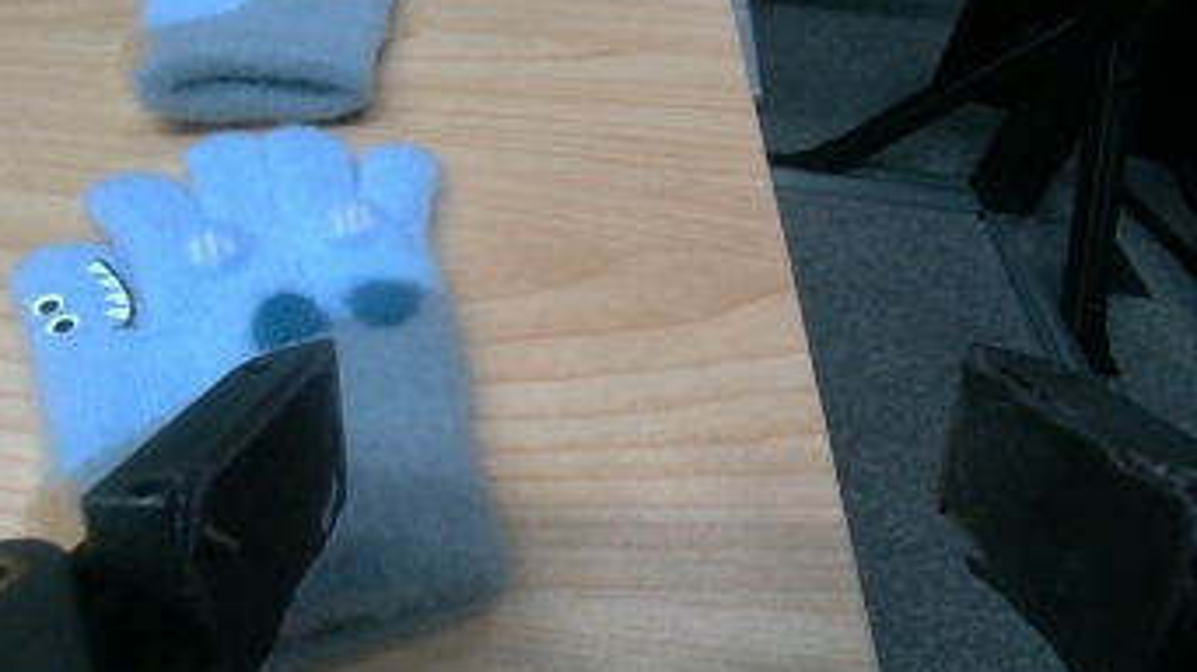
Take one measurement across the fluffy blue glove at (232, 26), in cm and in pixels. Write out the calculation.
Real size ≈ 7.0 cm
Endpoints: (145, 26), (390, 26)
Apparent size = 390 - 145 = 245 px
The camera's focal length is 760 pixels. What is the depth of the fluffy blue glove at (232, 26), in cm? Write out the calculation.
Depth = focal length · real size / apparent size = 760 · 7.0 / 245 = 21.7 cm
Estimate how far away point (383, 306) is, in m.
0.144
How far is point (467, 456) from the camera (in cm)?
12.5
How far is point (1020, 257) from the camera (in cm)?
112.9
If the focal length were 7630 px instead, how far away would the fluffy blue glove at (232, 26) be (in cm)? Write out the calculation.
Depth = focal length · real size / apparent size = 7630 · 7.0 / 245 = 218.0 cm
